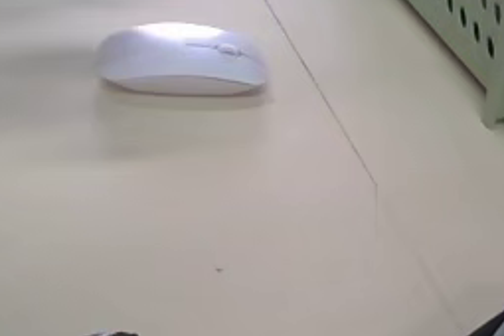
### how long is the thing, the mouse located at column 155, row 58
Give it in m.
0.106 m

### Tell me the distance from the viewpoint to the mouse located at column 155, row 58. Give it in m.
0.494 m

